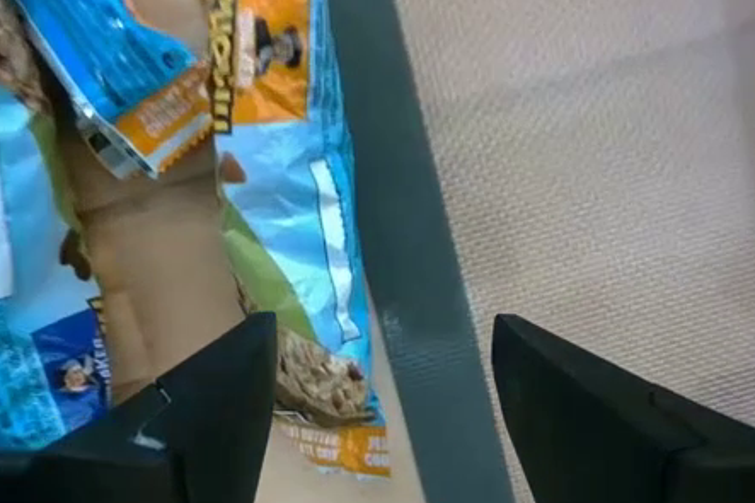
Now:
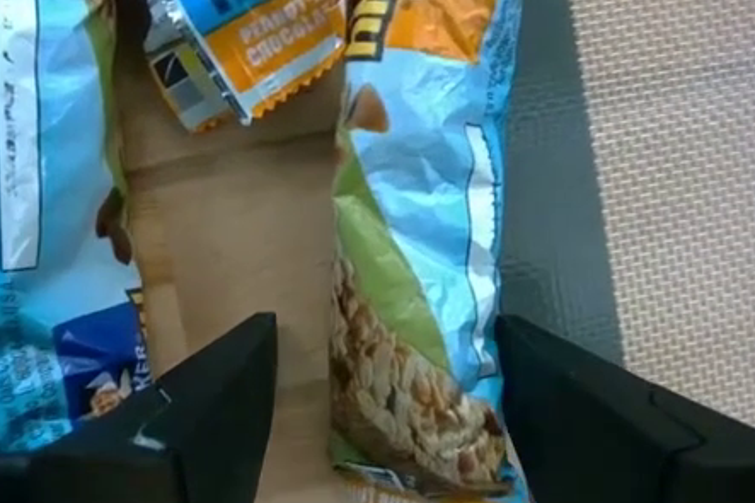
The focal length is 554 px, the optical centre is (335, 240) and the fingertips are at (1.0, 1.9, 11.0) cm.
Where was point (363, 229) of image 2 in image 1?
[245, 250]
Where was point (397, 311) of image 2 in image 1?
[277, 304]
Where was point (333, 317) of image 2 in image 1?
[238, 312]
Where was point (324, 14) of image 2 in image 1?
[196, 96]
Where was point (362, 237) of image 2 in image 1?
[245, 257]
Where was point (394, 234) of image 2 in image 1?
[268, 250]
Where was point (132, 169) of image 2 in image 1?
[86, 210]
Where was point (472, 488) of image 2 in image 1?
[346, 417]
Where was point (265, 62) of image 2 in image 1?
[160, 133]
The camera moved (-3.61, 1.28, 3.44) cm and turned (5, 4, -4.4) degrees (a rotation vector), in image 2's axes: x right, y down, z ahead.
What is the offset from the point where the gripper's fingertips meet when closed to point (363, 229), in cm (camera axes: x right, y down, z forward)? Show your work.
Same point in image 1: (245, 250)
Lens distortion: small
Without the rotation = (245, 250) rotated by (-5, -4, 4.4) degrees = (202, 290)
Parallax in x = 202 − 363 = -161 px
Pixels from centre = 202 − 335 = -133 px
Depth = (focal length × move right − pixels from centre × move ahead) / parallax = (554 × (-3.61) − (-133) × 3.44) / (-161) = (-1999.94 − (-457.52)) / (-161) = -1542.42 / (-161) = 9.6 cm
Right of the camera = (x − centre x) × depth / focal length = (363 − 335) × 9.6 / 554 = 0.5 cm
Down from the camera = (y − centre y) × depth / focal length = (229 − 240) × 9.6 / 554 = -0.2 cm
From the fingertips = (right, down, depth) − fingertips = (0.5, -0.2, 9.6) − (1.0, 1.9, 11.0) = (-0.5, -2.1, -1.4) cm
Between the fingers? no
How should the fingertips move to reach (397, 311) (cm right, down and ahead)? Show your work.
Same point in image 1: (277, 304)
Lens distortion: small
Without the rotation = (277, 304) rotated by (-5, -4, 4.4) degrees = (230, 348)
Parallax in x = 230 − 397 = -167 px
Pixels from centre = 230 − 335 = -105 px
Depth = (focal length × move right − pixels from centre × move ahead) / parallax = (554 × (-3.61) − (-105) × 3.44) / (-167) = (-1999.94 − (-361.2)) / (-167) = -1638.74 / (-167) = 9.8 cm
Right of the camera = (x − centre x) × depth / focal length = (397 − 335) × 9.8 / 554 = 1.1 cm
Down from the camera = (y − centre y) × depth / focal length = (311 − 240) × 9.8 / 554 = 1.3 cm
From the fingertips = (right, down, depth) − fingertips = (1.1, 1.3, 9.8) − (1.0, 1.9, 11.0) = (0.1, -0.6, -1.2) cm
Between the fingers? yes
